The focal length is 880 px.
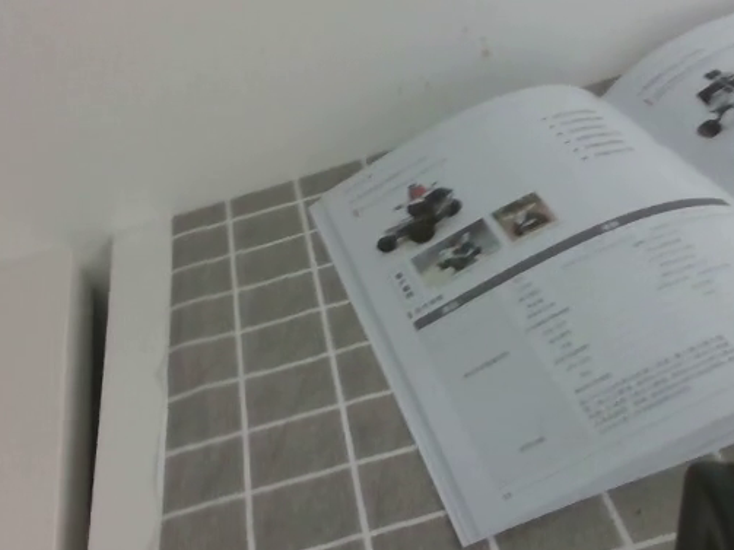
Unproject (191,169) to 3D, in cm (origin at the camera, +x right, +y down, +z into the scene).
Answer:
(-11.6, -7.0, 59.3)

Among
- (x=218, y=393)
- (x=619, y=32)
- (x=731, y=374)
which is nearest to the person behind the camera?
(x=731, y=374)

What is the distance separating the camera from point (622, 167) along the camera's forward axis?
493mm

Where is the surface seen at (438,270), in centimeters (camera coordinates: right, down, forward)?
(3.9, -0.2, 48.0)

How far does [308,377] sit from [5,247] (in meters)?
0.267

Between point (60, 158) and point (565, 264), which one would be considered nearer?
point (565, 264)

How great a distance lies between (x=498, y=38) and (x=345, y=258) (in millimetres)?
182

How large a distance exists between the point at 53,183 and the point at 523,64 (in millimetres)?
317

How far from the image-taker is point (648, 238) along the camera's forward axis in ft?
1.441

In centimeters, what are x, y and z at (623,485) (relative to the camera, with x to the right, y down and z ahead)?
(10.6, 8.7, 35.8)

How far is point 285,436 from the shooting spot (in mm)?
427

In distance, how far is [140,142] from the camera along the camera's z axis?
0.572 metres

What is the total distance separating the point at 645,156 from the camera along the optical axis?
503 millimetres

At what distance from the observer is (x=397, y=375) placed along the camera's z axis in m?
0.439

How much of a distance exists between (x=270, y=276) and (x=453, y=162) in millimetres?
132

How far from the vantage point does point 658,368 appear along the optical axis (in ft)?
1.245

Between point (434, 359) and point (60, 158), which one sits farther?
point (60, 158)

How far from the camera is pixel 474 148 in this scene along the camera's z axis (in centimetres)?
54.3

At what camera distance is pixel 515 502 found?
360 millimetres

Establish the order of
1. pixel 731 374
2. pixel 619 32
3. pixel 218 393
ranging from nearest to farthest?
pixel 731 374 → pixel 218 393 → pixel 619 32

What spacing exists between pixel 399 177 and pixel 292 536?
0.257m

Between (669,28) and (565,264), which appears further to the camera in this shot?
(669,28)

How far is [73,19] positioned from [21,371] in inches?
7.99
